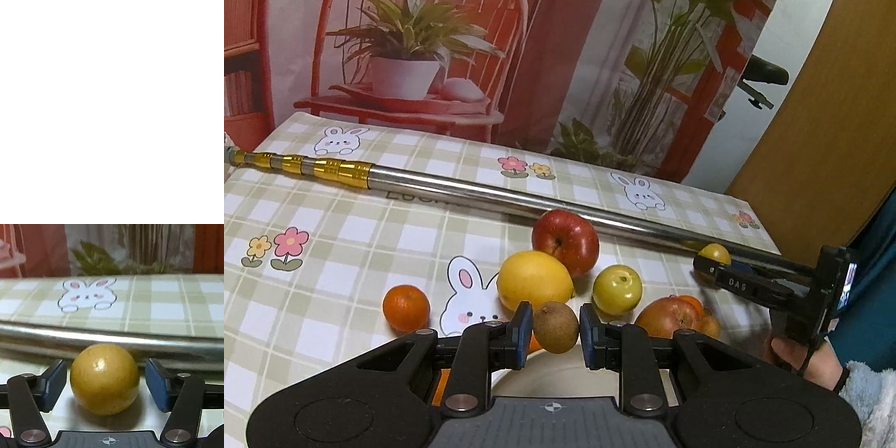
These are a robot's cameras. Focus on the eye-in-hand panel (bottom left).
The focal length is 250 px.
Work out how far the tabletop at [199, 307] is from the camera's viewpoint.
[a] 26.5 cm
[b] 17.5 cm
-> a
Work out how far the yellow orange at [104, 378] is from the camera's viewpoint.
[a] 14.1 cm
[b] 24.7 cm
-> a
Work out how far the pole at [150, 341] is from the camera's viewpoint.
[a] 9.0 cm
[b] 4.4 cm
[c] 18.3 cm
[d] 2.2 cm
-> c
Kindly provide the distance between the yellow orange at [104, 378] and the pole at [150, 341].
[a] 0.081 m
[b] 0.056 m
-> b
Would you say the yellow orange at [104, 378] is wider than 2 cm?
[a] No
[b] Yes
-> b
